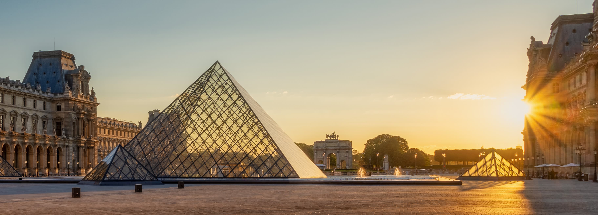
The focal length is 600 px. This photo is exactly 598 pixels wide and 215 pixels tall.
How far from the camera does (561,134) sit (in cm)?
6106

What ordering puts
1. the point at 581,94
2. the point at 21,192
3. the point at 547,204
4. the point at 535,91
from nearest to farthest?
the point at 547,204 → the point at 21,192 → the point at 581,94 → the point at 535,91

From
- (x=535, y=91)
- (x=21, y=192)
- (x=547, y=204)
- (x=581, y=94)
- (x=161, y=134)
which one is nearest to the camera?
(x=547, y=204)

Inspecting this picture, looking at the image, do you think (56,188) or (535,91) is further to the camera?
(535,91)

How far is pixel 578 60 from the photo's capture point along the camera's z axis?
183 ft

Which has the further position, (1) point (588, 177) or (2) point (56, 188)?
(1) point (588, 177)

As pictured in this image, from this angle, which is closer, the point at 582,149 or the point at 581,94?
the point at 582,149

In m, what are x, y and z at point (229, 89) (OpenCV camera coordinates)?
(-5.28, -1.35, 45.56)

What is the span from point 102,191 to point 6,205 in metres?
8.24

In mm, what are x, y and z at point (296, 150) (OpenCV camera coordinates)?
(-160, 3318, 47094)

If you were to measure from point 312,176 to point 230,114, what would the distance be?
747 centimetres

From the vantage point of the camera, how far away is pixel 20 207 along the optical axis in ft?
56.7

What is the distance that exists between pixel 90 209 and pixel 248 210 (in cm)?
433

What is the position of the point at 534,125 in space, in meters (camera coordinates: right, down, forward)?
(27.56, 2.07, 70.81)

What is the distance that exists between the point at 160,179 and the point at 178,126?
4.84 meters

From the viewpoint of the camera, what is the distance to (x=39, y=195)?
23.7 metres

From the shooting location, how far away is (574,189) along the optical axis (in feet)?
93.8

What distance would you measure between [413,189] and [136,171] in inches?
626

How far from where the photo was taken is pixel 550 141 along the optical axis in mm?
65312

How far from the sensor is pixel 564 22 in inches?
2598

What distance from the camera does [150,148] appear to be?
42.0 m

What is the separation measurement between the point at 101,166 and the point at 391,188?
16.6 meters

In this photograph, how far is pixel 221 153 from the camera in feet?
136
